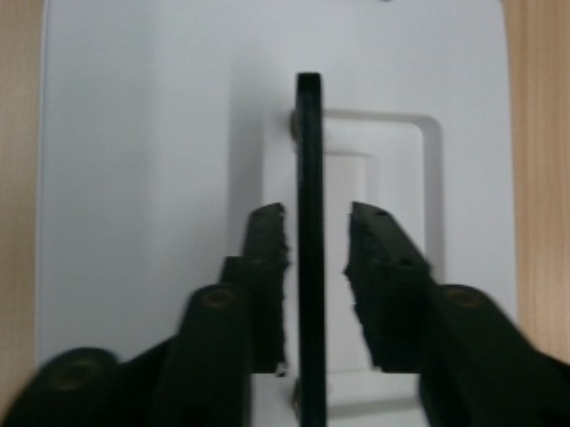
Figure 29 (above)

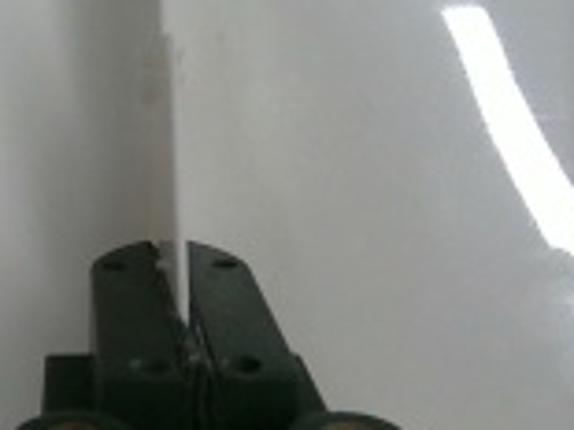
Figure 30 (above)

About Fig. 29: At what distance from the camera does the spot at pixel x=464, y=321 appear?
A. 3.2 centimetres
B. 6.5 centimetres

B

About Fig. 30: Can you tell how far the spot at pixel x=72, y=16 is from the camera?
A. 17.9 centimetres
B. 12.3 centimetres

A

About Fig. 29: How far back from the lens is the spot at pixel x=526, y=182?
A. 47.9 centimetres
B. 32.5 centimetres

B

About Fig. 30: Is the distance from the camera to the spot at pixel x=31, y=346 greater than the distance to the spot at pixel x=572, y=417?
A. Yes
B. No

B

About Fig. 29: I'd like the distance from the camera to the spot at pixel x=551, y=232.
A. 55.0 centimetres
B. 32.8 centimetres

B

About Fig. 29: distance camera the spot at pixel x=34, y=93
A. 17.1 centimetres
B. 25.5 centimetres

B

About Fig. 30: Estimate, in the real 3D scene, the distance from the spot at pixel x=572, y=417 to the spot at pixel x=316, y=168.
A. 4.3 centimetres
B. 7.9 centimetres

B

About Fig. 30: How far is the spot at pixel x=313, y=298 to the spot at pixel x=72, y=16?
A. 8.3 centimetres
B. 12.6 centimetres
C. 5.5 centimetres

A

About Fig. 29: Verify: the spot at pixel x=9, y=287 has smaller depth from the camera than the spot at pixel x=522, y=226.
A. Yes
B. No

A

